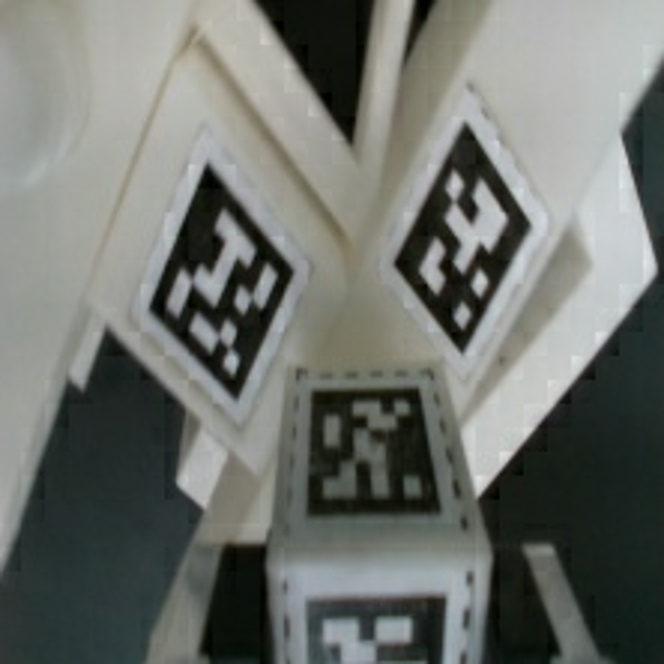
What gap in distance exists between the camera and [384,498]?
0.225 feet

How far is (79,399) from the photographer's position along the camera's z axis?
0.206 m

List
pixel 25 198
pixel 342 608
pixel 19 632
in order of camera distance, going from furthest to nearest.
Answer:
pixel 19 632 > pixel 25 198 > pixel 342 608

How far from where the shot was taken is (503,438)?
192 mm

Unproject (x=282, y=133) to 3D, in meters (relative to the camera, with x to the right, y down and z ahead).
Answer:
(-0.010, -0.023, 0.096)

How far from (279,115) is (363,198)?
20 mm

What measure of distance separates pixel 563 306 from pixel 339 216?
120 millimetres

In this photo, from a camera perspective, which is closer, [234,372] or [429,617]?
[429,617]

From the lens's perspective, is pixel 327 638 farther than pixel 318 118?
No

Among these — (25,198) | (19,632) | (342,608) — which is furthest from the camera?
(19,632)

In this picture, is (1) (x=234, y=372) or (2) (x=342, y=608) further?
(1) (x=234, y=372)

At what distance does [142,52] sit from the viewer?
3.25 inches

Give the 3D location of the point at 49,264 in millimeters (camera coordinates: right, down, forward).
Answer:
(-53, -7, 89)

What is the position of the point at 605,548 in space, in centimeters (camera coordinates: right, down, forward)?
(14.4, 6.4, 24.9)

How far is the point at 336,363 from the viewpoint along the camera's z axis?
0.332 ft

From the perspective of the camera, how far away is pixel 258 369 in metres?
0.100

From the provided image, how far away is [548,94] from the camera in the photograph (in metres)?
0.089

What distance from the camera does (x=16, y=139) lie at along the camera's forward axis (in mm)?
72

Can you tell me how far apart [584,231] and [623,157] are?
0.020m

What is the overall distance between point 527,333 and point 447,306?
0.104 metres

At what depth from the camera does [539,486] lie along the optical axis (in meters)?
0.233

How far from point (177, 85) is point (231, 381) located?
35 mm

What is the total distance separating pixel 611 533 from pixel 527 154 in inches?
8.06
